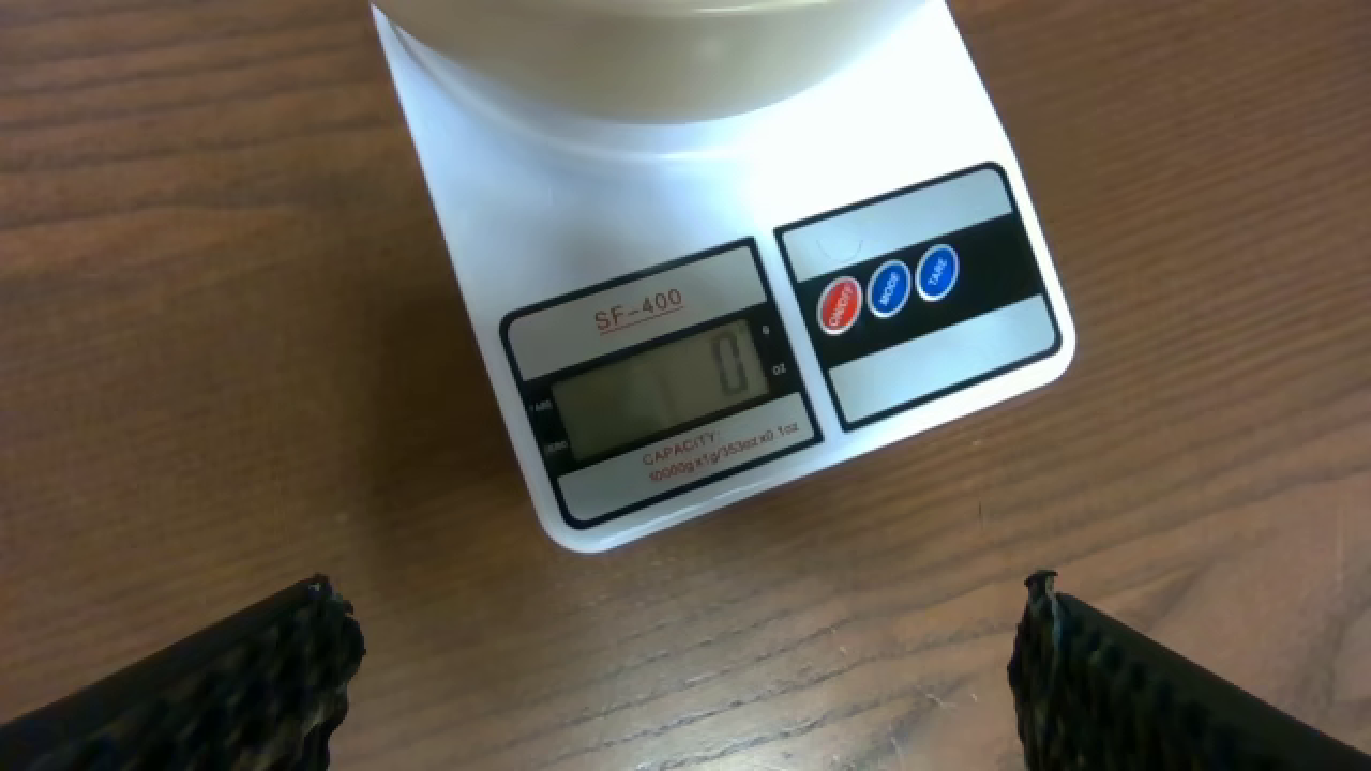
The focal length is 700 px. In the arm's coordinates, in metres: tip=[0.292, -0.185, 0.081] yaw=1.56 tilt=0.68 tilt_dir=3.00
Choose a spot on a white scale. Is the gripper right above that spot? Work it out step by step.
White scale: at (759, 281)
Spot straight below the gripper: (651, 587)
Gap right in the image ~ 0.024 m
Gap up in the image ~ 0.075 m
Image right, in the arm's axes = (cos(yaw), sin(yaw)) = (cos(1.56), sin(1.56)) = (0.011, 1.000)
Image up, in the arm's axes = (-sin(yaw), cos(yaw)) = (-1.000, 0.011)
Move = gap right * image right + gap up * image up = 0.024 * (0.011, 1.000) + 0.075 * (-1.000, 0.011) = (-0.075, 0.025) m
Goal = tip + move = (0.292, -0.185) + (-0.075, 0.025) = (0.217, -0.160) m
Length of the move = sqrt((-0.075)**2 + 0.025**2) = 0.079 m
Lined up (within 0.02 m)? 0.079 >= 0.02, so no
